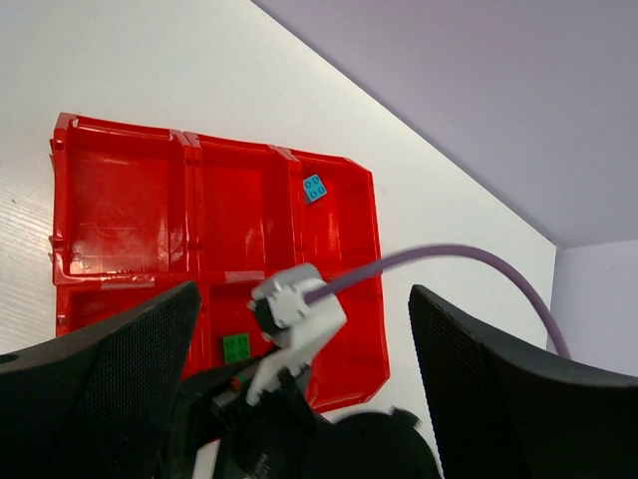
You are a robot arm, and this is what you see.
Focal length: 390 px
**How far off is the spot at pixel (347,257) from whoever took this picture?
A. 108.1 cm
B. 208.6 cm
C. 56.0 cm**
C

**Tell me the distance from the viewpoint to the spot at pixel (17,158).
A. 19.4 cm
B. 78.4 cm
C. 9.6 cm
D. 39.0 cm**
D

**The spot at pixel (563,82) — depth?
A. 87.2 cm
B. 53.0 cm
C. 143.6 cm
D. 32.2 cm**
B

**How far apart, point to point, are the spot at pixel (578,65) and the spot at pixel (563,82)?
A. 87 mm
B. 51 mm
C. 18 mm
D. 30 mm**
D

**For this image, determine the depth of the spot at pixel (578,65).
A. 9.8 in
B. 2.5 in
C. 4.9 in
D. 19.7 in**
D

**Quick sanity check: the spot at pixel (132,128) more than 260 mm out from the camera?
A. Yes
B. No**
A

